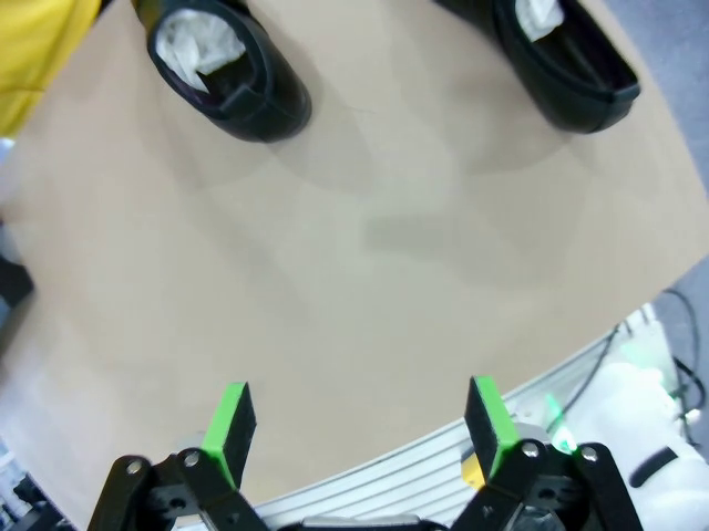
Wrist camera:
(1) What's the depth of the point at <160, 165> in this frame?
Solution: 36.2 centimeters
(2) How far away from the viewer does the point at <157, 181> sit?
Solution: 36.6 centimeters
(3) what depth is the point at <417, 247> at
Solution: 34.2 centimeters
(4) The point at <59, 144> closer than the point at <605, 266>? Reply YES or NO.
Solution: NO
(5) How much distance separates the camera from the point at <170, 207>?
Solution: 37.1 centimeters
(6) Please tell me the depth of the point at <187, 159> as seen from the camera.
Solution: 35.5 centimeters
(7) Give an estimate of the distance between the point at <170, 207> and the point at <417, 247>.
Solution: 24.3 centimeters
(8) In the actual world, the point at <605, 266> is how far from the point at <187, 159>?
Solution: 40.4 centimeters
